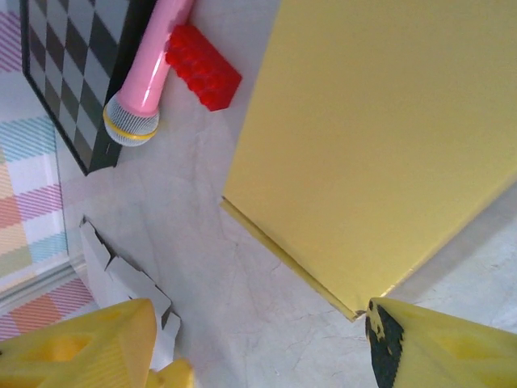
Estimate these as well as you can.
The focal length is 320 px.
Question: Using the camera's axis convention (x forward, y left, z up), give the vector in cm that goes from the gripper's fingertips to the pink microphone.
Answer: 19.8, 11.4, 11.0

